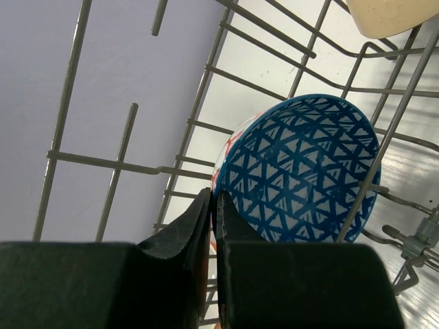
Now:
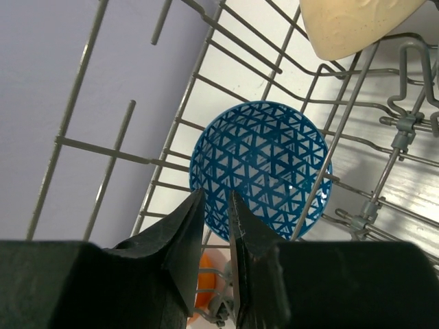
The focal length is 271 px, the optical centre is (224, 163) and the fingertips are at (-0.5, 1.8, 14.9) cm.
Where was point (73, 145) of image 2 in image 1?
[68, 159]
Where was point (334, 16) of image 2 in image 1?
out of view
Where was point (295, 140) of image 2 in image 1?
[335, 139]
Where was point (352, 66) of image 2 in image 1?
[409, 44]
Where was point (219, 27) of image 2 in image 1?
[237, 8]
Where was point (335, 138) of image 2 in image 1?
[386, 137]
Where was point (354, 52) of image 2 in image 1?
[412, 26]
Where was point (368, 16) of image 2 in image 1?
out of view
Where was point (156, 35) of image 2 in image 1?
[157, 24]
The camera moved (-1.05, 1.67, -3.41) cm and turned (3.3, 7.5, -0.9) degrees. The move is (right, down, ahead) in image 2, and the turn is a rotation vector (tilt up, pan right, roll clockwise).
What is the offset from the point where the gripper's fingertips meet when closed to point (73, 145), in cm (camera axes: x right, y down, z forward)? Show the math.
Match in image 1: (68, 159)
Lens distortion: small
Without the rotation = (68, 159) rotated by (-3.3, -7.5, 0.9) degrees = (16, 172)
Shift in x = 16 − 73 = -57 px
Pixels from centre = 16 − 224 = -208 px
Depth = (focal length × move right − pixels from centre × move ahead) ÷ shift = (271 × (-1.05) − (-208) × (-3.41)) ÷ (-57) = (-284.55 − 709.28) ÷ (-57) = -993.83 ÷ (-57) = 17.4 cm
Right of the camera ≈ -9.9 cm
Down from the camera ≈ -1.1 cm
From the fingertips = (right, down, depth) − fingertips = (-9.9, -1.1, 17.4) − (-0.5, 1.8, 14.9) = (-9.4, -2.9, 2.5) cm
Between the fingers? no
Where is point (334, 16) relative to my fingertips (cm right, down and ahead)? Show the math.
Match in image 1: out of view, so can't triangulate
Estimated depth ≈ 19.8 cm
Right of the camera ≈ 8.1 cm
Down from the camera ≈ -10.9 cm
From the fingertips = (right, down, depth) − fingertips = (8.1, -10.9, 19.8) − (-0.5, 1.8, 14.9) = (8.6, -12.7, 4.9) cm
Between the fingers? no
